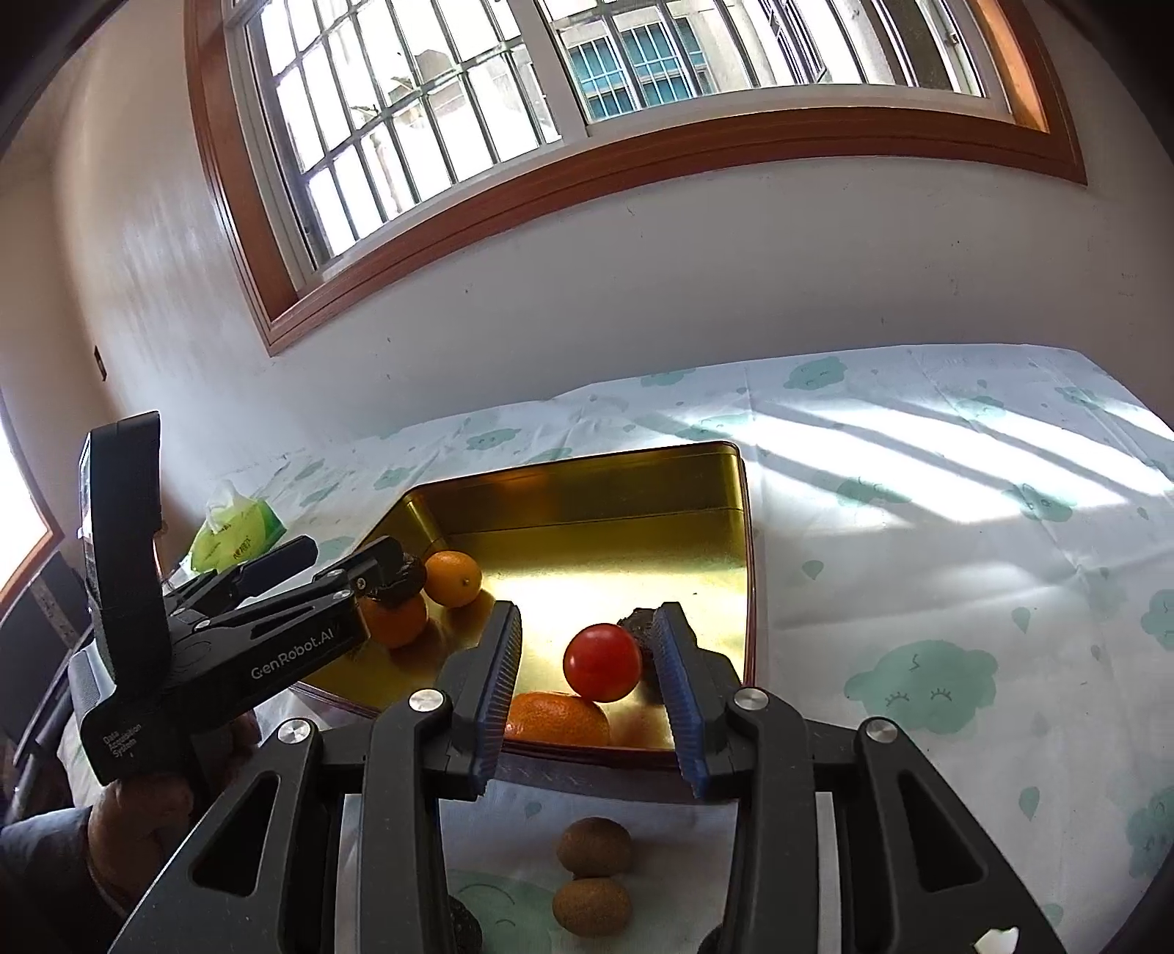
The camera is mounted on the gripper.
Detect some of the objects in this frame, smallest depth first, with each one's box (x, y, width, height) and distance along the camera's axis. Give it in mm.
dark brown fruit: [556, 817, 76, 61]; 116 mm
orange fruit: [505, 691, 105, 56]; 146 mm
red tomato: [563, 623, 79, 79]; 158 mm
dark brown fruit: [618, 608, 42, 92]; 187 mm
orange fruit: [358, 593, 71, 56]; 241 mm
orange fruit: [424, 550, 58, 58]; 252 mm

